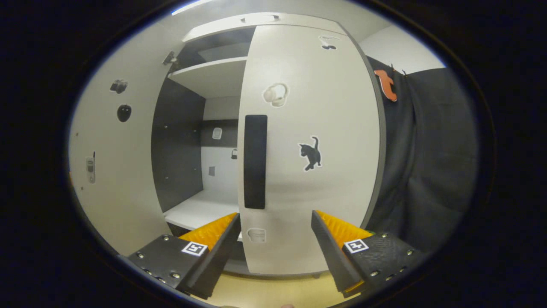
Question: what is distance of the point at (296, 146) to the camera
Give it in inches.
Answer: It's 8.0 inches away.

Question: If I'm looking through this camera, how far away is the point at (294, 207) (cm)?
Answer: That's 21.6 centimetres.

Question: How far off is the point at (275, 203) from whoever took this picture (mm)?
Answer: Roughly 216 millimetres.

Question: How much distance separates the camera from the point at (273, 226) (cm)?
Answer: The camera is 22.2 centimetres from the point at (273, 226).

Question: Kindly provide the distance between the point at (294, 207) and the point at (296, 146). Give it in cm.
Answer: They're about 11.5 centimetres apart.

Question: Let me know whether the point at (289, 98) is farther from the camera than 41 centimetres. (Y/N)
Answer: N

